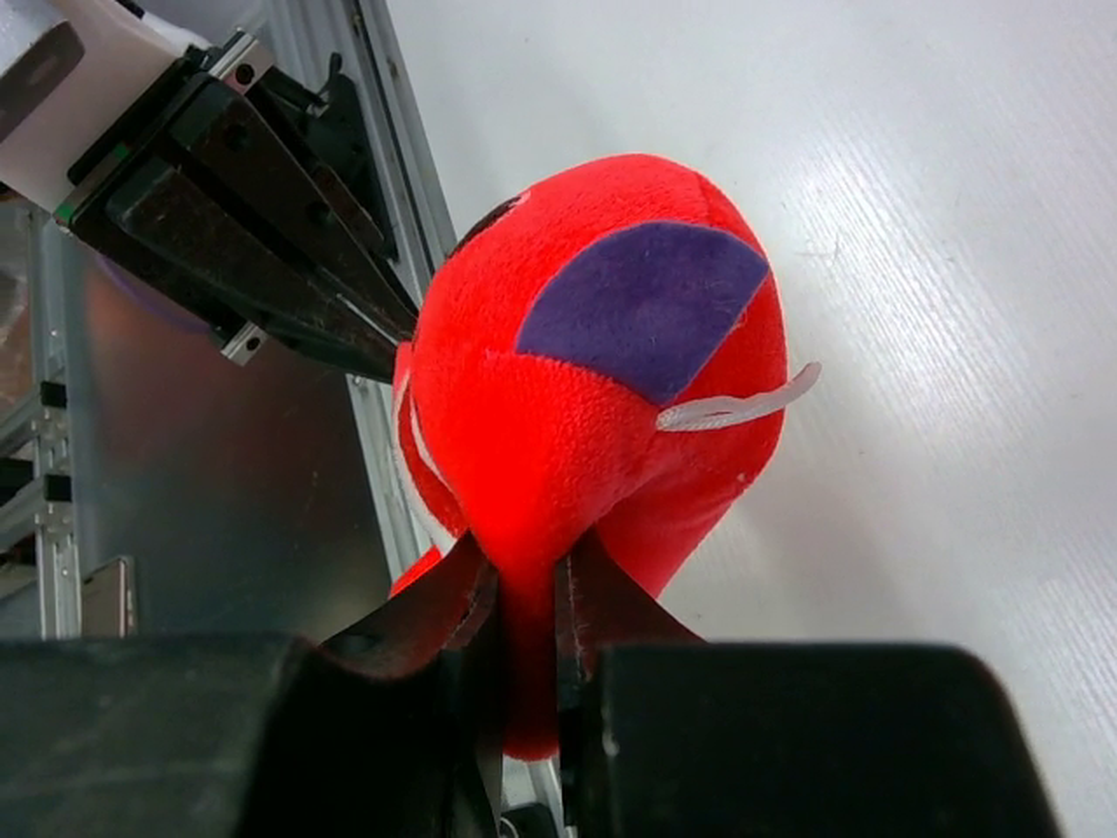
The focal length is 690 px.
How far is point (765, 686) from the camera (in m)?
0.032
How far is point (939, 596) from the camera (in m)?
0.325
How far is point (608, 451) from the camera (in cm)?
11.4
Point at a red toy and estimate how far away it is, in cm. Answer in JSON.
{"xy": [590, 374], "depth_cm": 11.6}
